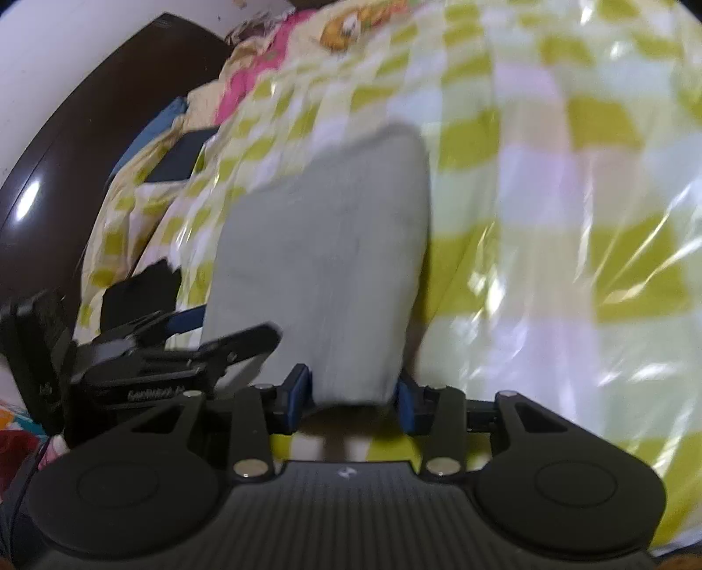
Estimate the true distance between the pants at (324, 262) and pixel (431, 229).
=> 0.069 metres.
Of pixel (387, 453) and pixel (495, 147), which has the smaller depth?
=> Pixel (387, 453).
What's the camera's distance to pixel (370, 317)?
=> 0.134 metres.
